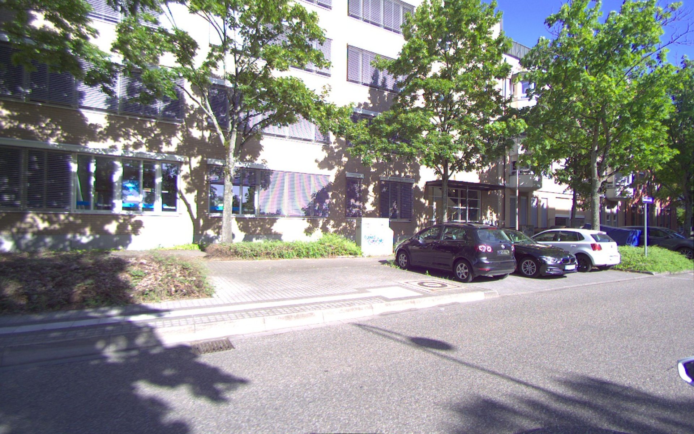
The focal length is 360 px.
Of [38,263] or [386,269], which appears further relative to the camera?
[386,269]

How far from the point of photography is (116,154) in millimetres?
15081

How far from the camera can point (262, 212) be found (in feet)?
59.7

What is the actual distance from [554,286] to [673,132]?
17110 mm

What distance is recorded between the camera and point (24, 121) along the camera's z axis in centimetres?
1350

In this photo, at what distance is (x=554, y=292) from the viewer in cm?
834

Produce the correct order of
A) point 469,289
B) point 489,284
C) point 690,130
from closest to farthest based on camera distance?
point 469,289, point 489,284, point 690,130

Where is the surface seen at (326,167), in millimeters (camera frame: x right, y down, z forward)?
(-1286, -2743, 19723)

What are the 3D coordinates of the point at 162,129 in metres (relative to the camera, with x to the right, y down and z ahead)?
(-8.32, -3.86, 15.86)

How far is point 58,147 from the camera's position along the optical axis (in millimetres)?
14088

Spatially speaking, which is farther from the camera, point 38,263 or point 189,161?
point 189,161

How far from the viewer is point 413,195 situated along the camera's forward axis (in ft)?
75.9

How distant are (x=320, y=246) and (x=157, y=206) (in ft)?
25.6

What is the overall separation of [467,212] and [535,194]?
7785 mm

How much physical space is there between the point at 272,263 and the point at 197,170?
8.28 m

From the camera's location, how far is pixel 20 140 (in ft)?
43.6

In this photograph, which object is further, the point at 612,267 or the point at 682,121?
the point at 682,121

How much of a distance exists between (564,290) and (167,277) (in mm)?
8899

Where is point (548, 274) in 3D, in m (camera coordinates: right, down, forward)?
(6.17, 1.64, 11.04)

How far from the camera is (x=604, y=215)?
1415 inches

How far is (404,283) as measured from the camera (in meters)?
8.33

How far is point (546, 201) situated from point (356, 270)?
1053 inches

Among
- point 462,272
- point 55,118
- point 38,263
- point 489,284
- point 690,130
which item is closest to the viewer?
point 38,263
